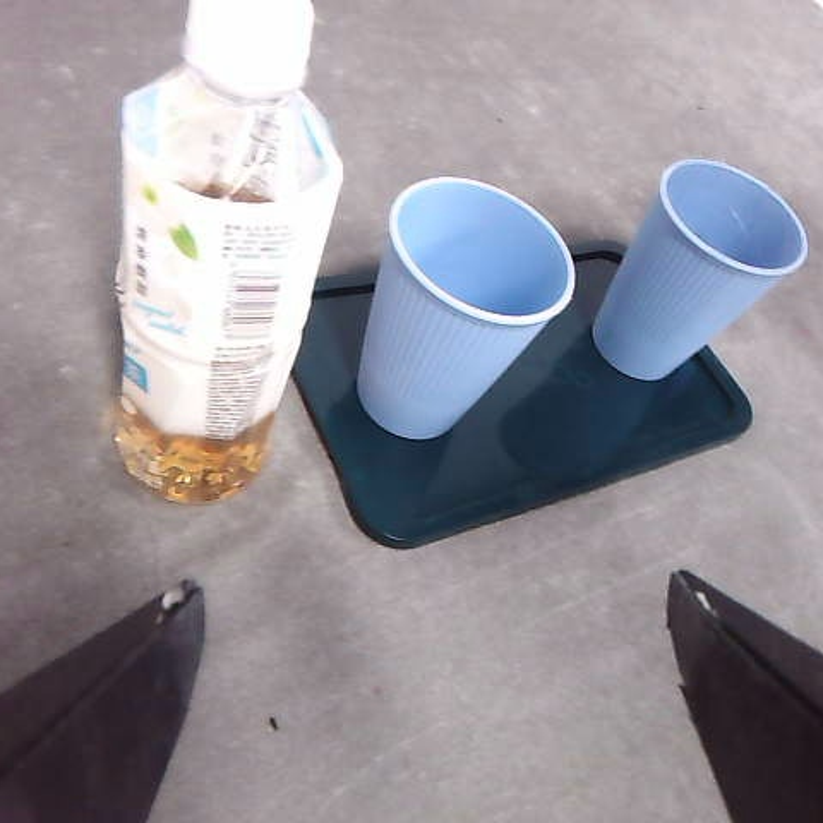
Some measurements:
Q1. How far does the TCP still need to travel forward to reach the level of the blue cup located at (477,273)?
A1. about 26.8 centimeters

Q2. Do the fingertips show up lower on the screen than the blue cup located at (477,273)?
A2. yes

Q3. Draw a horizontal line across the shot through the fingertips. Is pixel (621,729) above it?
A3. no

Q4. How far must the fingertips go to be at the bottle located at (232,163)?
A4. about 14.4 centimeters

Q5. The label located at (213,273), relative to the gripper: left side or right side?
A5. left

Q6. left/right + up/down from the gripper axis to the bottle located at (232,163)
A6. left: 5.7 centimeters and up: 6.0 centimeters

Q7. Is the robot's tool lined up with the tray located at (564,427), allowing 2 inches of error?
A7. no

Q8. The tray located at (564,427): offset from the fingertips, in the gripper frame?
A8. right: 6.8 centimeters, down: 8.5 centimeters and forward: 28.9 centimeters

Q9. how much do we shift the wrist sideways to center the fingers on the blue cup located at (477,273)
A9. right: 1.8 centimeters

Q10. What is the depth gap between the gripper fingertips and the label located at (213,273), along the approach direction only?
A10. about 11.9 centimeters

